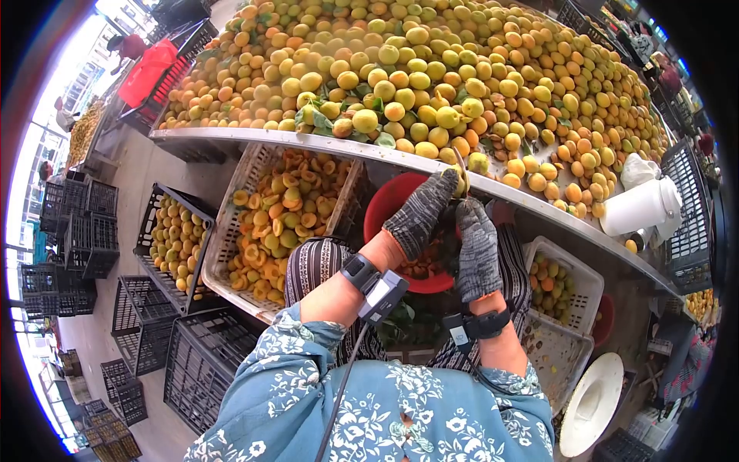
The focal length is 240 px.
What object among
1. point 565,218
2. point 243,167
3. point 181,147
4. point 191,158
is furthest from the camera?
point 191,158

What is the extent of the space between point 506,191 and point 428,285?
1.110ft

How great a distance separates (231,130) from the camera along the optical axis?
41.2cm

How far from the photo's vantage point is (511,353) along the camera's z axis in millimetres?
261

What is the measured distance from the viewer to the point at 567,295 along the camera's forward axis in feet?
1.901

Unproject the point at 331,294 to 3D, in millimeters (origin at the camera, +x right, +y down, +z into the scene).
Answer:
(-47, 63, 298)

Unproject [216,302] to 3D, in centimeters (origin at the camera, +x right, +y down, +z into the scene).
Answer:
(-64.9, 24.6, 84.6)

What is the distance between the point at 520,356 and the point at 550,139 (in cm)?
47.0

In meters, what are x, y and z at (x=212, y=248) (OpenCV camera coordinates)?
(-0.459, 0.009, 0.592)

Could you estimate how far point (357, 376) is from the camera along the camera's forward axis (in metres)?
0.272

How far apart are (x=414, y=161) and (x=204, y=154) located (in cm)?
96.9

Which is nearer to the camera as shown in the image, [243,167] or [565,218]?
[565,218]

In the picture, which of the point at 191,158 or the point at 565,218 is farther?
the point at 191,158

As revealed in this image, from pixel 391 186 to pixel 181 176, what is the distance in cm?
110.2

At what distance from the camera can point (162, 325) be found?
73.9cm

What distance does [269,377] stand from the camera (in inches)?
8.35

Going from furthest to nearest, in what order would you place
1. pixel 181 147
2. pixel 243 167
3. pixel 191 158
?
pixel 191 158 → pixel 181 147 → pixel 243 167

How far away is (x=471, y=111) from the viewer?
1.204 ft

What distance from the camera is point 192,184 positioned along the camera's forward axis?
35.02 inches

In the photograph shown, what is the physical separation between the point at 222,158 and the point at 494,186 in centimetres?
104.2

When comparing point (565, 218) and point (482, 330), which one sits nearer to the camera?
point (482, 330)

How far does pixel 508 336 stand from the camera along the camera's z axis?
0.265 metres

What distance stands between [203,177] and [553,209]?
1264 millimetres
